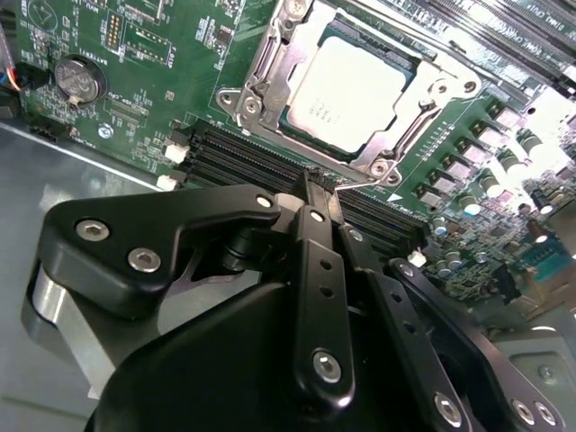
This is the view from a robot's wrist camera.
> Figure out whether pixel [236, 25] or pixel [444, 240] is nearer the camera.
Pixel [236, 25].
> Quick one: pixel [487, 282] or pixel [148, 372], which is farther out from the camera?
Pixel [487, 282].
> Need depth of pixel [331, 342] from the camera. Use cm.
7 centimetres.
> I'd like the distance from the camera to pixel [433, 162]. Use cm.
18 centimetres.
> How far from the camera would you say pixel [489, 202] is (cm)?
19 centimetres.
